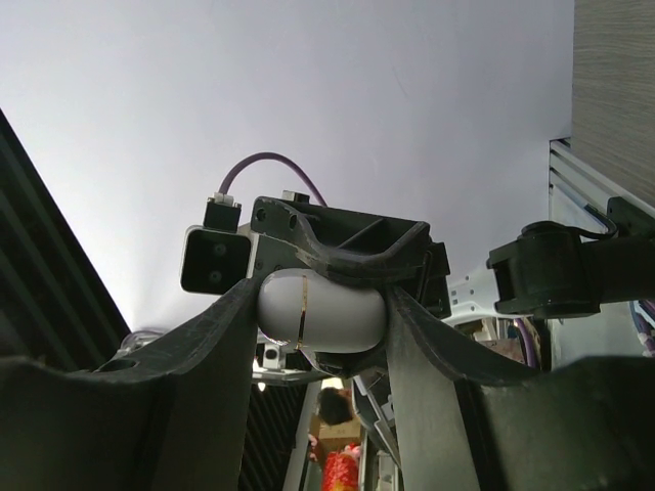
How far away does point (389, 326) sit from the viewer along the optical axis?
13.1 centimetres

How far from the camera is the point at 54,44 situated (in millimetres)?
643

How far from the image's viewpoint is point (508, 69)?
0.584 metres

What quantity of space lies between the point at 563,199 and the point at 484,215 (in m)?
0.127

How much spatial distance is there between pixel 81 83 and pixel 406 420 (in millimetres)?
784

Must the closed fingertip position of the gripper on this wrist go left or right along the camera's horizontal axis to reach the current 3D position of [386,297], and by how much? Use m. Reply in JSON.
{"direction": "right", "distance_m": 0.022}

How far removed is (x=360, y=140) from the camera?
66.2 cm

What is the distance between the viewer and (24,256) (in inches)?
69.13

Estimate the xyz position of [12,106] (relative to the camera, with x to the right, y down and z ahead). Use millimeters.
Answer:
(-565, -247, 708)

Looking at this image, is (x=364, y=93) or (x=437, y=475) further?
(x=364, y=93)

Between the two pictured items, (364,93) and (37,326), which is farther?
(37,326)

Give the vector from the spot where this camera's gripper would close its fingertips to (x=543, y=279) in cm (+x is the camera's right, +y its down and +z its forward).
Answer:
(19.5, 1.3, 20.6)

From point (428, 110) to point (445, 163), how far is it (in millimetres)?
91

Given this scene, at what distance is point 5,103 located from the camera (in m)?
0.706

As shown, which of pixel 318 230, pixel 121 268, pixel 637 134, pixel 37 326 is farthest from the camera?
pixel 37 326

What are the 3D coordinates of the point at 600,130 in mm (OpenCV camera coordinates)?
(317, -134, 464)

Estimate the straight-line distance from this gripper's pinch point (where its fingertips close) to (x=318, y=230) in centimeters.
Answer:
6.7

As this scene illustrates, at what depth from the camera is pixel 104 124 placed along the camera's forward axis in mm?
700

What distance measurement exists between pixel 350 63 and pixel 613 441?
0.646m

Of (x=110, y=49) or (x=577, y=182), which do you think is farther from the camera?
(x=110, y=49)

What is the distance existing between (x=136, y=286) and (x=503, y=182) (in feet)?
2.505

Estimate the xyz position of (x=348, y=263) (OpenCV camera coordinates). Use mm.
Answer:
(6, 6, 134)

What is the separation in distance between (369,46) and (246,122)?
0.759 feet

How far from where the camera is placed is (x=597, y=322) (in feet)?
1.826

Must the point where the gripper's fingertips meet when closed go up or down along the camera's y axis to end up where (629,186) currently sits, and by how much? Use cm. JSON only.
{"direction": "up", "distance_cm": 8.0}

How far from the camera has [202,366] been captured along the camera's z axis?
0.078 m

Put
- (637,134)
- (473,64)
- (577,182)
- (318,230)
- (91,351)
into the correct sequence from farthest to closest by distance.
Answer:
(91,351) → (473,64) → (577,182) → (637,134) → (318,230)
